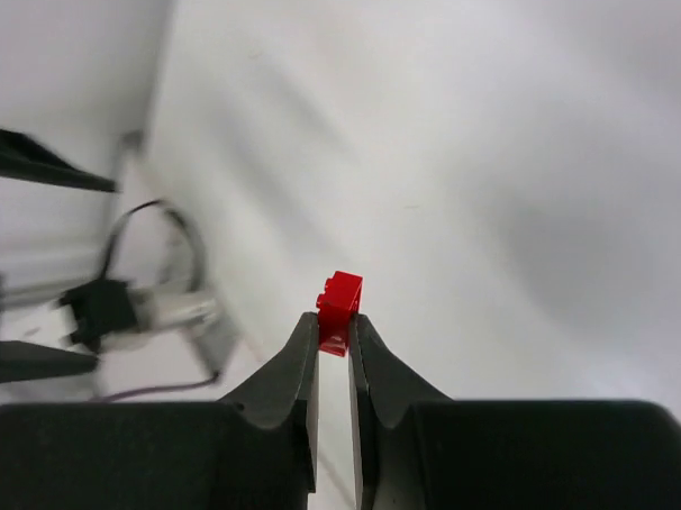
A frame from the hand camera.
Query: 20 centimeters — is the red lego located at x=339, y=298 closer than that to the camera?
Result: yep
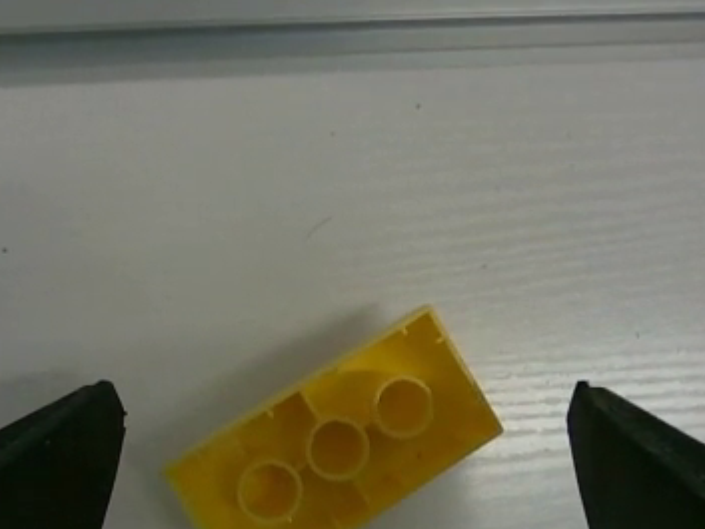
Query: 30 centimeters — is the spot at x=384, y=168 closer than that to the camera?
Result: yep
